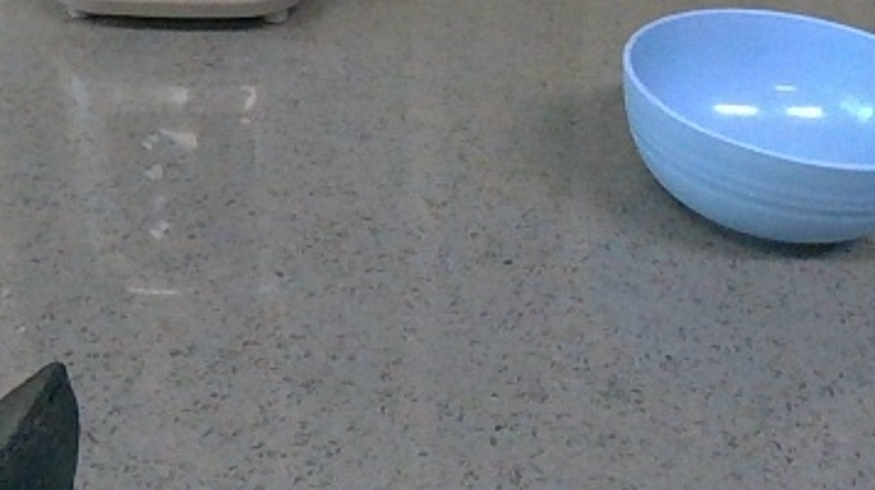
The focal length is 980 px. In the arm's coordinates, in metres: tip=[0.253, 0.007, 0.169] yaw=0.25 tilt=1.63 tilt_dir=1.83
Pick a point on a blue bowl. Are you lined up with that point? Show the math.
Blue bowl: pixel (790, 126)
Going straight down, the gripper lands: below the picture
Error right in the picture ≈ 0.169 m
Error up in the picture ≈ 0.310 m
Picture right, in the arm's axes = (cos(yaw), sin(yaw)) = (cos(0.25), sin(0.25)) = (0.969, 0.247)
Picture up, in the arm's axes = (-sin(yaw), cos(yaw)) = (-0.247, 0.969)
Move = error right × picture right + error up × picture up = 0.169 × (0.969, 0.247) + 0.310 × (-0.247, 0.969) = (0.087, 0.342) m
Target = tip + move = (0.253, 0.007) + (0.087, 0.342) = (0.340, 0.349) m
Length of the move = √(0.087² + 0.342²) = 0.353 m
Lined up (within 0.02 m)? 0.353 ≥ 0.02, so no
